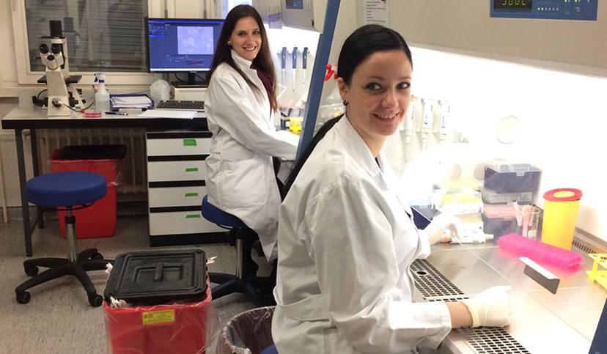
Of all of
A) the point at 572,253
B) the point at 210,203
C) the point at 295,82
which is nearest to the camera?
the point at 572,253

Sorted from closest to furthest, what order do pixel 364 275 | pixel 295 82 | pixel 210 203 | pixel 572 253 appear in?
pixel 364 275 → pixel 572 253 → pixel 210 203 → pixel 295 82

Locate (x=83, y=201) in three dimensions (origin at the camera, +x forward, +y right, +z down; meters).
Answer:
(2.90, -1.11, 0.13)

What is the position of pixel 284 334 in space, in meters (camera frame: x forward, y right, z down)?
(1.34, -0.05, 0.37)

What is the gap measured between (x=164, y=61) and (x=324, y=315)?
118 inches

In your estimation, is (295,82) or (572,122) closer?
(572,122)

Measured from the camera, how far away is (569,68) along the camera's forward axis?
1.07 meters

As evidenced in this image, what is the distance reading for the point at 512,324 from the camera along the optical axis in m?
1.20

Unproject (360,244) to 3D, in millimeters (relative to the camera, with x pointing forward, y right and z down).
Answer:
(1140, 112, 133)

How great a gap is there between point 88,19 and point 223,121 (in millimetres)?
1926

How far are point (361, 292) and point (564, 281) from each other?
57 centimetres

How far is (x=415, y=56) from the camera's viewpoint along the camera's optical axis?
6.49ft

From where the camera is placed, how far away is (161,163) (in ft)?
11.3

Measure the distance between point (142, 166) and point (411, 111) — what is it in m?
2.59

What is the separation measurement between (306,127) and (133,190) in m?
2.46

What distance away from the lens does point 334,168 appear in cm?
119

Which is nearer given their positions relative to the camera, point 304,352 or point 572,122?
point 304,352

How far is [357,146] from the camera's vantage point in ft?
4.21

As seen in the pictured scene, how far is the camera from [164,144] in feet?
11.2

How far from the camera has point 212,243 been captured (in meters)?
3.69

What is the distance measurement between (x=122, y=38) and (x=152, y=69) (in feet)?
1.59

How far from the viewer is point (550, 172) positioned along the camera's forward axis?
66.4 inches
